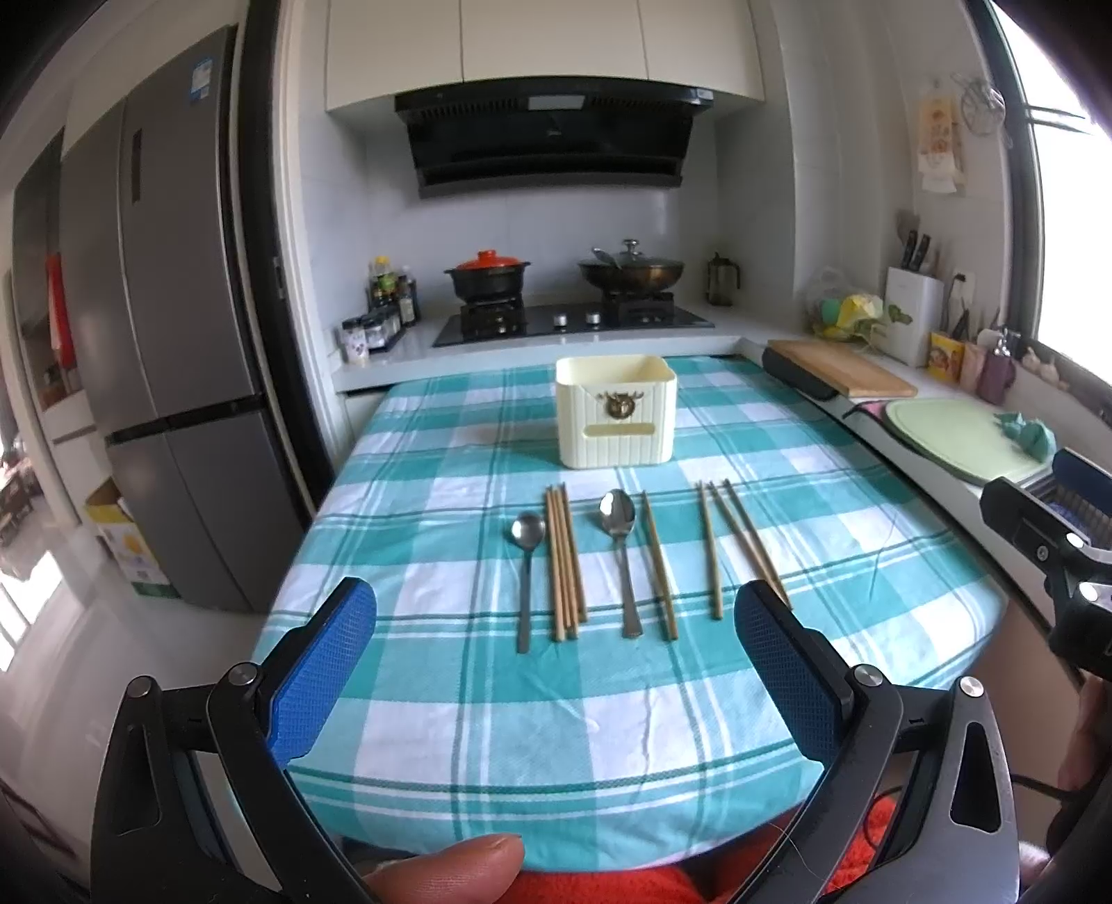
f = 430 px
So how far is the cream ribbed utensil box at <616, 403> from the red-lidded pot at <492, 277>?
A) 34.3 cm
B) 158.5 cm
C) 73.8 cm
C
Would you mind estimating how wide the cream ribbed utensil box at <616, 403> is?
A) 15.9 cm
B) 23.7 cm
A
Find the distance between the red-lidded pot at <492, 277> and the camera.
A) 109.7 cm
B) 71.4 cm
C) 168.6 cm
A
Would you say the chopstick at <708, 526> or the cream ribbed utensil box at <616, 403> is farther from the camera?
A) the chopstick
B) the cream ribbed utensil box
B
